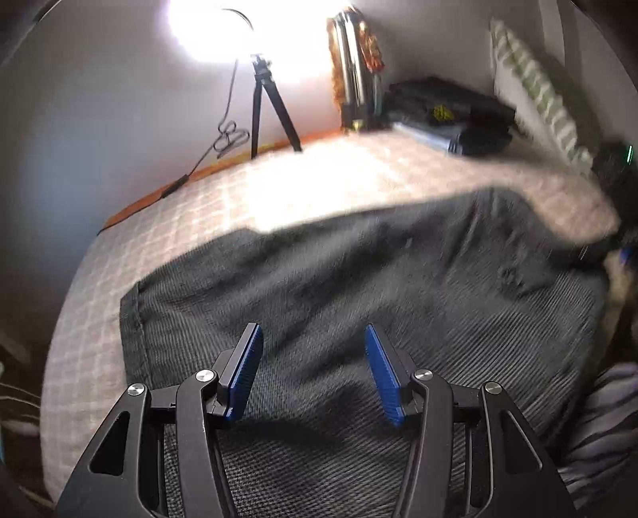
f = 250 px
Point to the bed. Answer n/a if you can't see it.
319,175
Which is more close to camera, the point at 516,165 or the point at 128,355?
The point at 128,355.
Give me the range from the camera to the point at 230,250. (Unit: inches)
8.2 inches.
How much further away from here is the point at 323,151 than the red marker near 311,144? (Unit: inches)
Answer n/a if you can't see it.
n/a
